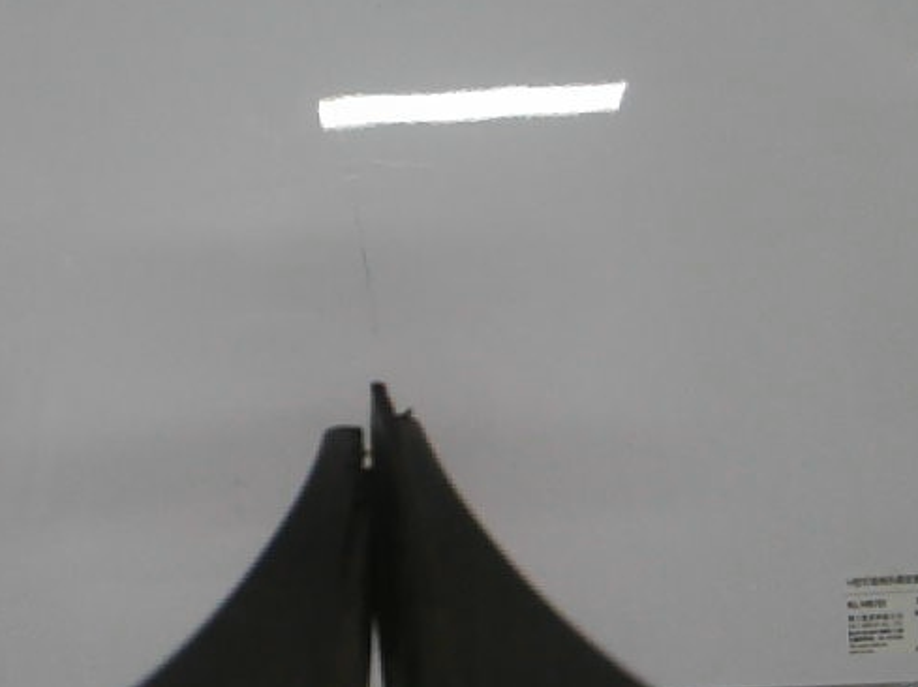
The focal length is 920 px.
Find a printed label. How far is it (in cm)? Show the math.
Pixel: (903, 601)
Edges: (905, 572), (907, 651)
Span in the image = √((907 - 905)² + (651 - 572)²) = 79 px
Real span ≈ 2.6 cm
Depth = focal length × real span / span in the image = 920 × 2.6 / 79 = 30.3 cm
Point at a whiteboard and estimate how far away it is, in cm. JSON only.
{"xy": [47, 338], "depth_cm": 32.5}
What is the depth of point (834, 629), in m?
0.321
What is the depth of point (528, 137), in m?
0.311
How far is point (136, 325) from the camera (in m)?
0.322
